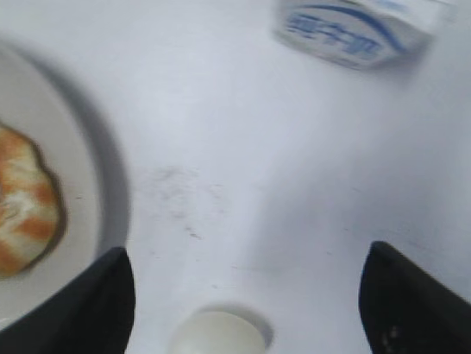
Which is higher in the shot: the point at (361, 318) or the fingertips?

the fingertips

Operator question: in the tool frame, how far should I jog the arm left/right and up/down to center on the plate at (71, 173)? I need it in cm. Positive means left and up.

11.0, -2.8

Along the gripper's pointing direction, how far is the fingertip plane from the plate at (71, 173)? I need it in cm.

15.5

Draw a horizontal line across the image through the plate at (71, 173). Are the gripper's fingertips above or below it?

below

